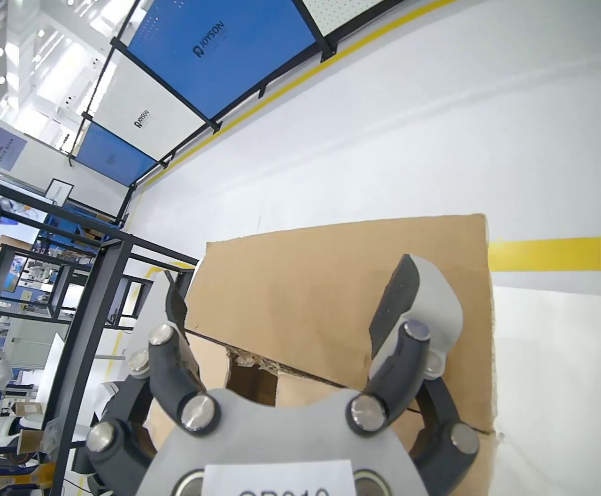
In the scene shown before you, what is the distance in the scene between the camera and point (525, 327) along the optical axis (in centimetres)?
19.1

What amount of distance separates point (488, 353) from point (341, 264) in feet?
0.288

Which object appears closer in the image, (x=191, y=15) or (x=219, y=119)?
(x=191, y=15)

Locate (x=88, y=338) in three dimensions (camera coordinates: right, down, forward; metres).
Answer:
(-0.535, 0.243, 0.569)

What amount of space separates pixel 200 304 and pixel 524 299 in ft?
1.081

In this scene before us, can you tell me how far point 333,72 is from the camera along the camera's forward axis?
1675mm

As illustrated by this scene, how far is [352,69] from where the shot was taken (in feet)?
5.071

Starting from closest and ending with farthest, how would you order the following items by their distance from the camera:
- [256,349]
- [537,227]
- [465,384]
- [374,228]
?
[465,384]
[374,228]
[256,349]
[537,227]

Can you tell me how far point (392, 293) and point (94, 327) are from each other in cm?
76.6

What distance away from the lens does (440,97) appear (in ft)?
3.408

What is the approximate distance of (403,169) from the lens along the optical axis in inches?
41.04

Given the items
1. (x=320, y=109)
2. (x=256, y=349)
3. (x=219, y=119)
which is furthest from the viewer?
(x=219, y=119)

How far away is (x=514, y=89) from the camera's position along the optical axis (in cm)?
82.4

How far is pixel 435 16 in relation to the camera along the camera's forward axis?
3.965 ft

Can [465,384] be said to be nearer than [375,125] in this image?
Yes

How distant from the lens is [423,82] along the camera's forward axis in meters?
1.126

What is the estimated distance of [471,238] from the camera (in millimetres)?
112

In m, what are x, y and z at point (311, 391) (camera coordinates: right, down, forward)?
(0.012, 0.096, 0.146)

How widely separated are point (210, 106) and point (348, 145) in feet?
6.662

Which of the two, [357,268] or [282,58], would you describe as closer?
[357,268]

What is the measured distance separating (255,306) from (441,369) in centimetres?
15.0

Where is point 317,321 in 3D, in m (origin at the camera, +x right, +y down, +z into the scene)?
(0.016, 0.053, 0.156)

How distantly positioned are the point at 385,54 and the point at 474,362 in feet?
6.211
